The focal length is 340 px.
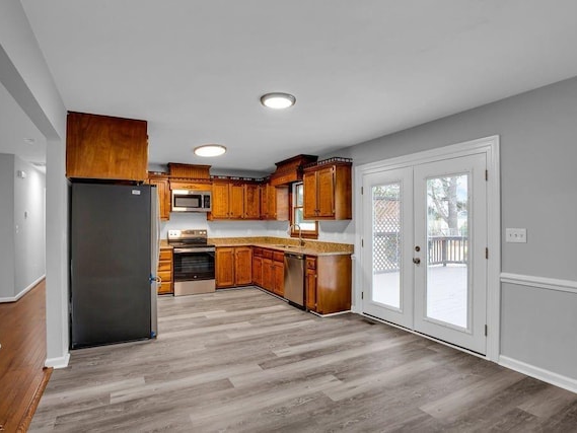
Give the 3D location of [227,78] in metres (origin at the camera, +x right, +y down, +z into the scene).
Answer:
(-0.49, -1.10, 2.74)

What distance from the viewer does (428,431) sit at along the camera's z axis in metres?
2.23

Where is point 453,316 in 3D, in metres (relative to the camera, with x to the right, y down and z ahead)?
(1.80, 1.09, 3.71)

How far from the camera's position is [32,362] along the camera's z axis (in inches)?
130

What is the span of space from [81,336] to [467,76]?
441cm

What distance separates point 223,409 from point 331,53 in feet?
8.70

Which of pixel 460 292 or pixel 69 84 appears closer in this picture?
pixel 69 84

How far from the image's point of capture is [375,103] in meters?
3.33

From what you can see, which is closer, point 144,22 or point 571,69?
point 144,22

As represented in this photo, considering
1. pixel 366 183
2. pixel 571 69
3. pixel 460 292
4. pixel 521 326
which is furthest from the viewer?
pixel 366 183

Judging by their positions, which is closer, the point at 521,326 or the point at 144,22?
the point at 144,22

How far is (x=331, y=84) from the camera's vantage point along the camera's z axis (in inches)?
113

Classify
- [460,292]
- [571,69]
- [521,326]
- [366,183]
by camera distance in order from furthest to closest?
[366,183] > [460,292] > [521,326] > [571,69]

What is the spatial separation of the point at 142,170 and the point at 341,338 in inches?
115

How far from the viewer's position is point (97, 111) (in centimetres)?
344

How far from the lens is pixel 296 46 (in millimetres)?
2247

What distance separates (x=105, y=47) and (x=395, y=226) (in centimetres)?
361

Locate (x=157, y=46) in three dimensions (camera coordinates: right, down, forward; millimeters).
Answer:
(-853, -1111, 2239)

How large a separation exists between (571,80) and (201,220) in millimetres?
6198

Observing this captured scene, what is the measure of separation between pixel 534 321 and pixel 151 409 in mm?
3232

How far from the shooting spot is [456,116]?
143 inches

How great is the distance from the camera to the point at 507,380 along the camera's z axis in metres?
2.90

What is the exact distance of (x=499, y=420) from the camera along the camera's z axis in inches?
92.4
